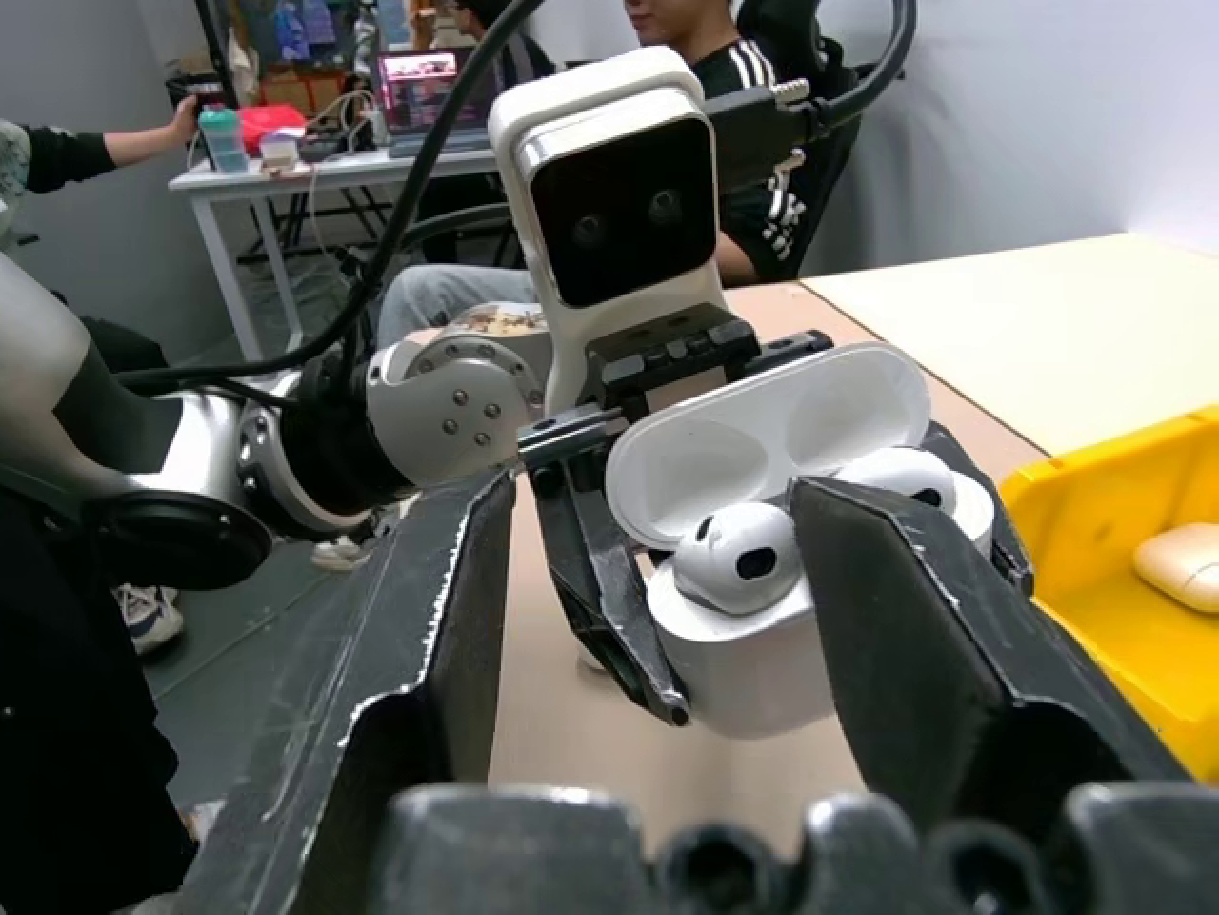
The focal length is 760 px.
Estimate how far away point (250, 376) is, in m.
0.29
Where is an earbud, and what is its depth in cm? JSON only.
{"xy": [738, 561], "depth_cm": 10.5}
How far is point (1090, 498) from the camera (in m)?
0.31
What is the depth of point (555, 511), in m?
0.15
